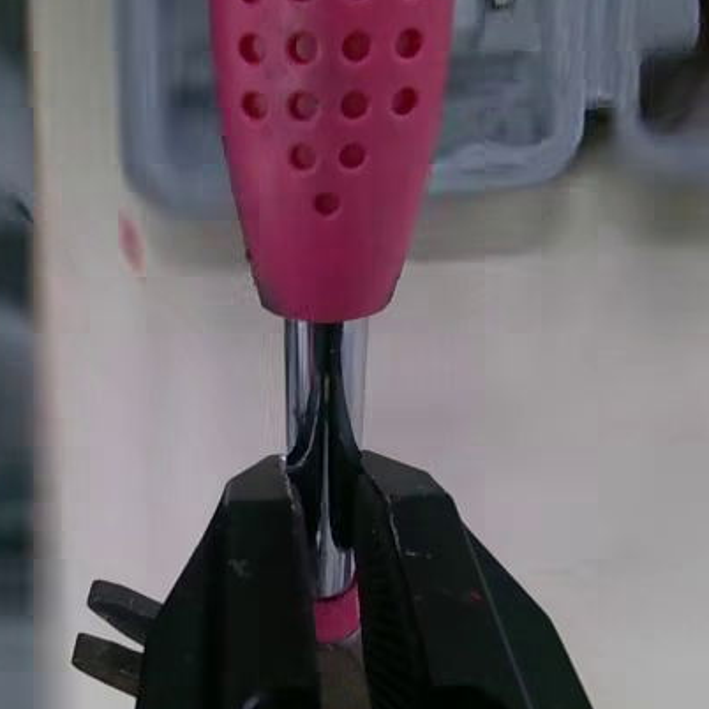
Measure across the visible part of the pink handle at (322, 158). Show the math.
Actual size ≈ 2.2 cm
Edges: (228, 158), (431, 158)
Size in the image = 431 - 228 = 203 px
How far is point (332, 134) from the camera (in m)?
0.069
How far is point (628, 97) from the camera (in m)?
0.162
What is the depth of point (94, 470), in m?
0.207
